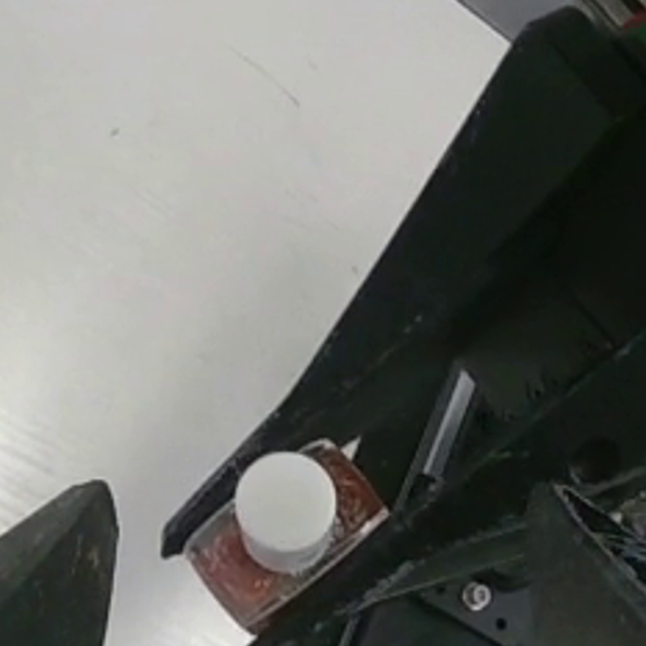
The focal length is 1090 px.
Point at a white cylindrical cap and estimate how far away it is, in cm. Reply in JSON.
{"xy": [284, 505], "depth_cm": 18.6}
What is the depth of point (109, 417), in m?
0.49
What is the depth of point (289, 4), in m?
0.60
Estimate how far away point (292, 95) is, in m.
0.59
